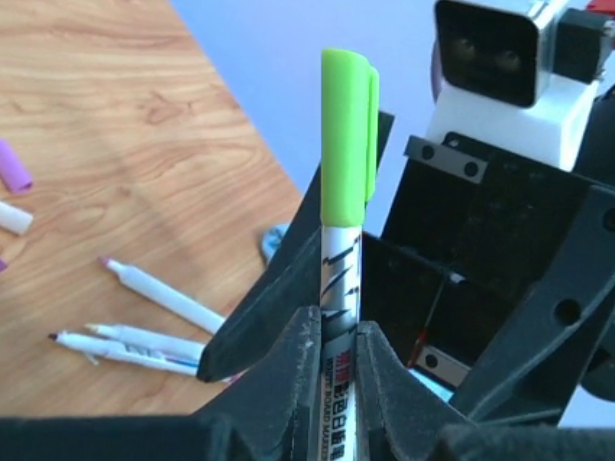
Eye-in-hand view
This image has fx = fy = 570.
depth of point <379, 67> 65.0cm
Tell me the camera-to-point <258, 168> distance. 60.3cm
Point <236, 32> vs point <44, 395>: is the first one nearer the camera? No
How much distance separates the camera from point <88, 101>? 43.4cm
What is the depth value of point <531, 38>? 18.5cm
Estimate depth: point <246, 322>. 19.1cm
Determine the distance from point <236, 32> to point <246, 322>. 56.9cm
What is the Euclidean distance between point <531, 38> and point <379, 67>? 48.1cm
